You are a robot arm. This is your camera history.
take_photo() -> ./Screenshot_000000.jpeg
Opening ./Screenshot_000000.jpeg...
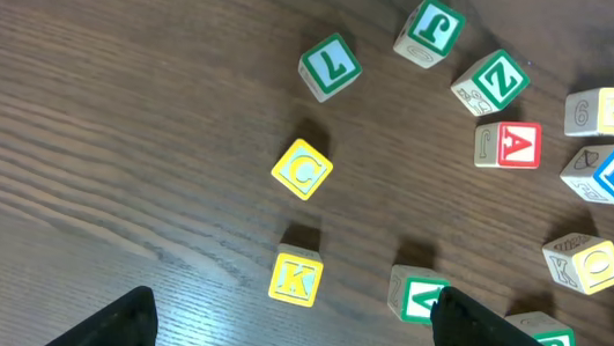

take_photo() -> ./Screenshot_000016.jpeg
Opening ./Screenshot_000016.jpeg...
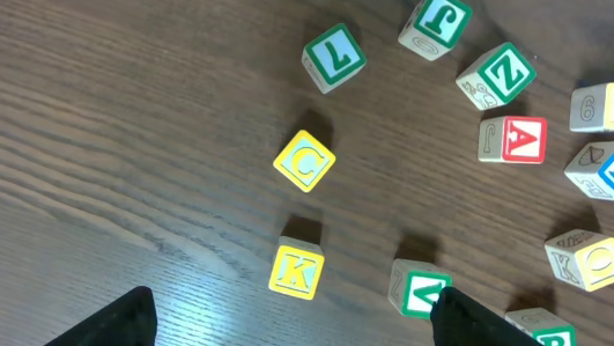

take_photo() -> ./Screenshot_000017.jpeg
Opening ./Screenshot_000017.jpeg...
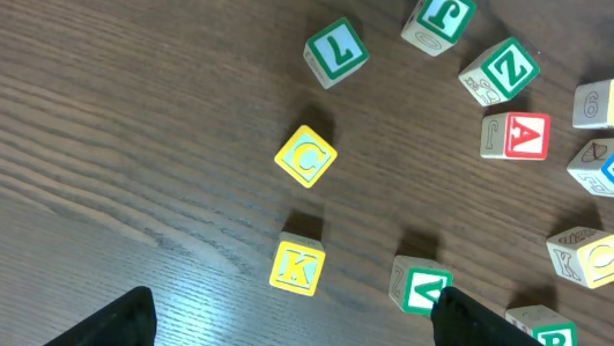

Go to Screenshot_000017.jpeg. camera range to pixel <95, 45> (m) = 0.254
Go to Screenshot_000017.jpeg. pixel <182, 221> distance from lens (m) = 0.262
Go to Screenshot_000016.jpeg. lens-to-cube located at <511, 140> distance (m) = 0.250
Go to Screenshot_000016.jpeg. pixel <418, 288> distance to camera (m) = 0.247
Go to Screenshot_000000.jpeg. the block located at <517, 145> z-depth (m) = 0.253
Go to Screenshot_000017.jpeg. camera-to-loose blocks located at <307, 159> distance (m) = 0.238
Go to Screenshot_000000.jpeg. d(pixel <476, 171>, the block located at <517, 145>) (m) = 0.037
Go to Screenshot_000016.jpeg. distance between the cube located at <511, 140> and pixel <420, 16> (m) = 0.100
